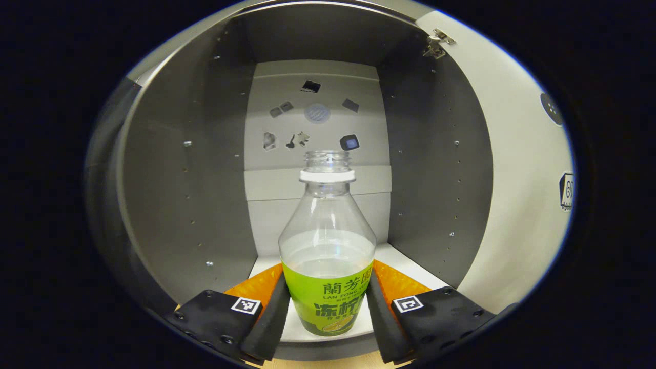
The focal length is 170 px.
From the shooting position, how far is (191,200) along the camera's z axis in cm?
14.1

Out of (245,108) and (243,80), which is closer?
(243,80)

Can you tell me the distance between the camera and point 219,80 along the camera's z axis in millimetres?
167

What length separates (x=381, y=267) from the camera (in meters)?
0.113

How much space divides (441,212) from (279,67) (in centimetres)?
56.4

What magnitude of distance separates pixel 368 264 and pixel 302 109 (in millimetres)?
394

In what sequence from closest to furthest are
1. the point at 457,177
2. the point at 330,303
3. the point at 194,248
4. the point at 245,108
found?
1. the point at 330,303
2. the point at 194,248
3. the point at 457,177
4. the point at 245,108

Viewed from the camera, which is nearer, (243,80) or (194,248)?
(194,248)

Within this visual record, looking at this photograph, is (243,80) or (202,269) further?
(243,80)

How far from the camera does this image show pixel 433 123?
223 millimetres

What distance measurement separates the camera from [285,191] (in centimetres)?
35.8

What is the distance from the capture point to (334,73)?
0.371 meters

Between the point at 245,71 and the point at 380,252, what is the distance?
23.65 inches

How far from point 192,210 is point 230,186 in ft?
0.421

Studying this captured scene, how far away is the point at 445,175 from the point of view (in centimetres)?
21.5

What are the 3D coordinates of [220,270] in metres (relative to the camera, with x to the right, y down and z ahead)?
(-0.155, 0.140, 0.170)

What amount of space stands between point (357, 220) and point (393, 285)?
60 millimetres

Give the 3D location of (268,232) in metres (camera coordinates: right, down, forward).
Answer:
(-0.139, 0.126, 0.359)

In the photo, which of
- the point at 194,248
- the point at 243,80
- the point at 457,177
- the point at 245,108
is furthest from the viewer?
the point at 245,108

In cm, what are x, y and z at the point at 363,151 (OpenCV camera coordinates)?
(9.0, -9.6, 39.0)

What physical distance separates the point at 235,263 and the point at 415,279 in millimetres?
326

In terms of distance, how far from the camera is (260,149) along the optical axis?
0.351 m

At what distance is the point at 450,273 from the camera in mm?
175
